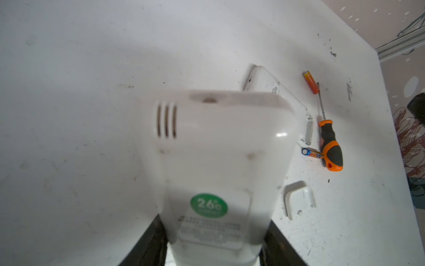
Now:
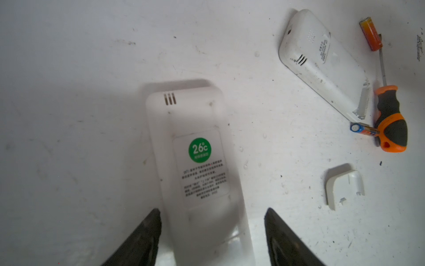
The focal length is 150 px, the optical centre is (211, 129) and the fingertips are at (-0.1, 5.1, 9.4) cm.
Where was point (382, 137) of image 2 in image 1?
[326, 159]
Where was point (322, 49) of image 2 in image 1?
[273, 93]
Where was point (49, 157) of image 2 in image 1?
[56, 174]
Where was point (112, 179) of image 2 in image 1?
[107, 193]
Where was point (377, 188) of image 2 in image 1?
[328, 201]
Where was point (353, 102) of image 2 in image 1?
[300, 132]
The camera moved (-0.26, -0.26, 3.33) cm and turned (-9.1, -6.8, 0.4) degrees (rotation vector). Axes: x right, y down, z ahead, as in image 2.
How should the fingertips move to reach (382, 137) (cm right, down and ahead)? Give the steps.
Match in image 1: (326, 159)
Lens distortion: small
Corrected for the turn = (326, 159) rotated by (9.1, 6.8, -0.4) degrees = (355, 136)
Disparity in x = 355 - 382 = -27 px
Pixels from centre = 355 - 211 = 144 px
Depth = (focal length * move right - pixels from centre * move ahead) / disparity = (150 * (-0.26) - 144 * 3.33) / (-27) = (-39 - 479.52) / (-27) = -518.52 / (-27) = 19.2 cm
Right of the camera = (x - centre x) * depth / focal length = (382 - 211) * 19.2 / 150 = 21.9 cm
Down from the camera = (y - centre y) * depth / focal length = (137 - 129) * 19.2 / 150 = 1.0 cm
Offset = (right, down, depth) - fingertips = (21.9, 1.0, 19.2) - (-0.1, 5.1, 9.4) = (22.0, -4.1, 9.8) cm
Between the fingers? no
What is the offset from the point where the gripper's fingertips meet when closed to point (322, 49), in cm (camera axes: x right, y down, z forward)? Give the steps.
Match in image 1: (273, 93)
Lens distortion: small
Corrected for the turn = (273, 93) rotated by (9.1, 6.8, -0.4) degrees = (299, 63)
Disparity in x = 299 - 322 = -23 px
Pixels from centre = 299 - 211 = 88 px
Depth = (focal length * move right - pixels from centre * move ahead) / disparity = (150 * (-0.26) - 88 * 3.33) / (-23) = (-39 - 293.04) / (-23) = -332.04 / (-23) = 14.4 cm
Right of the camera ~ 10.7 cm
Down from the camera ~ -7.3 cm
Offset = (right, down, depth) - fingertips = (10.7, -7.3, 14.4) - (-0.1, 5.1, 9.4) = (10.8, -12.4, 5.0) cm
Between the fingers? no
